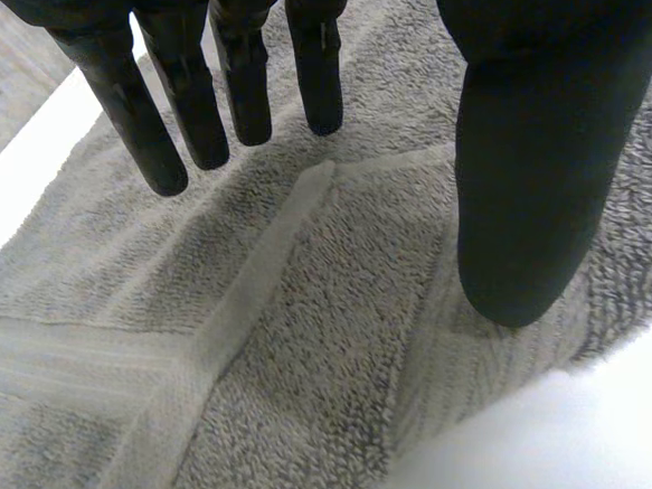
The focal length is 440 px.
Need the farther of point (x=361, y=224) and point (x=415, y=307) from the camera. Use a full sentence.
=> Looking at point (x=361, y=224) and point (x=415, y=307), the one further back is point (x=361, y=224).
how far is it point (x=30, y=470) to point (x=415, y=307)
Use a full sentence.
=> Point (x=30, y=470) and point (x=415, y=307) are 6.1 inches apart.
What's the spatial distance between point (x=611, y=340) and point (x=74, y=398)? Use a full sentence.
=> The distance separating point (x=611, y=340) and point (x=74, y=398) is roughly 7.3 inches.
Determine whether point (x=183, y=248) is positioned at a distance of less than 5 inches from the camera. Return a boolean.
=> false
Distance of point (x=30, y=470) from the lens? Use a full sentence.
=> The camera sees point (x=30, y=470) at a depth of 6.3 inches.
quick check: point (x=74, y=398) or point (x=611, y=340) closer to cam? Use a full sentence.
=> Looking at point (x=74, y=398) and point (x=611, y=340), what sits nearer the lens is point (x=611, y=340).
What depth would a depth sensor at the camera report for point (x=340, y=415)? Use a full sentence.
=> Point (x=340, y=415) sits 4.7 inches from the camera.
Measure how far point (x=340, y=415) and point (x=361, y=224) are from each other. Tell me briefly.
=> Straight-line distance, point (x=340, y=415) to point (x=361, y=224): 2.5 inches.
